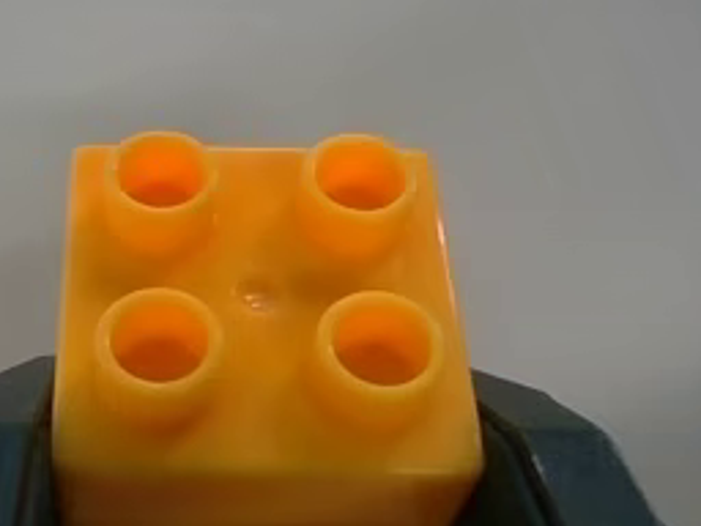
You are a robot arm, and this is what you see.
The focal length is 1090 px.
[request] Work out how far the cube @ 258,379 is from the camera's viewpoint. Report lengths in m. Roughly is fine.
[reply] ~0.08m
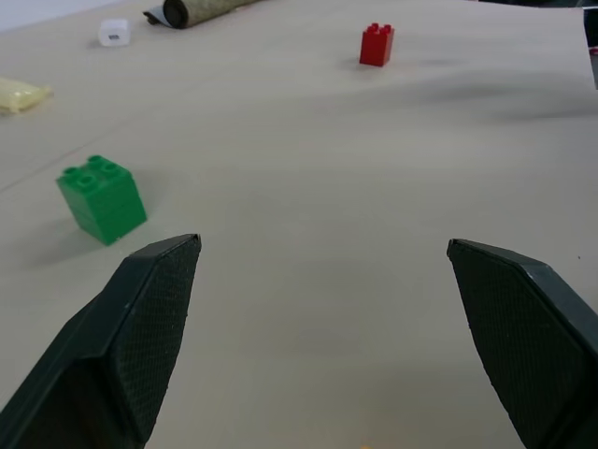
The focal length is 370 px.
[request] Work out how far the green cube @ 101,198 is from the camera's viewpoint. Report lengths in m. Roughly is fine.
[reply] ~0.21m
